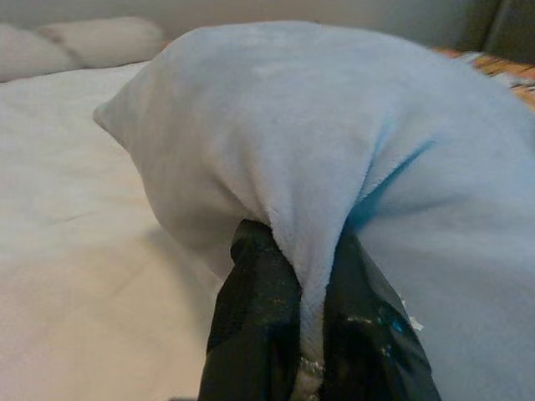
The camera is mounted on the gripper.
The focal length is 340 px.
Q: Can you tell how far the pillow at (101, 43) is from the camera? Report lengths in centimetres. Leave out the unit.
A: 89.3
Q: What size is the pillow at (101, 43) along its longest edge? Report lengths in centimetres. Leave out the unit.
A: 28.1
